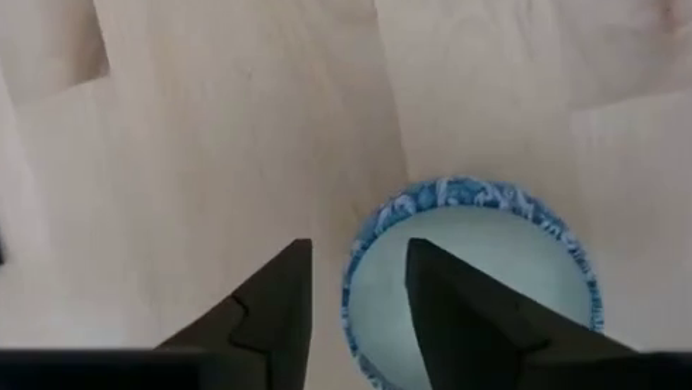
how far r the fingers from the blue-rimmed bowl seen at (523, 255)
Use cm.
I'd put it at 4.1 centimeters.
